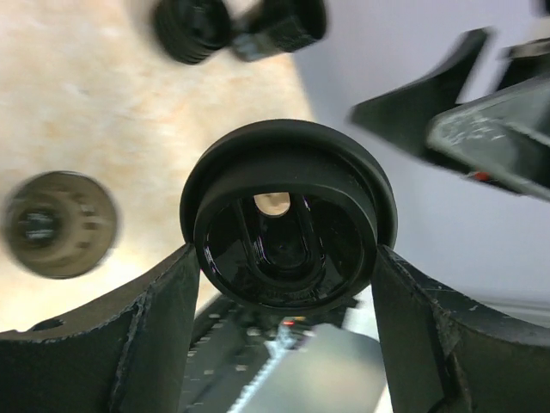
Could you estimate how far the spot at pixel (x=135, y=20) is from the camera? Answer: Its depth is about 46 centimeters.
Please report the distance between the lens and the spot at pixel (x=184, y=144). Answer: Estimated at 50 centimeters.
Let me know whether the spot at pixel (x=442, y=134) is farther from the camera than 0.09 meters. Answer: yes
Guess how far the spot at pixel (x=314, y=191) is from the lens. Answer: That's 12 centimeters.
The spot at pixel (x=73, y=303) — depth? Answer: I'd say 40 centimeters.
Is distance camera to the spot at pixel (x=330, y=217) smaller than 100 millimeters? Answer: no
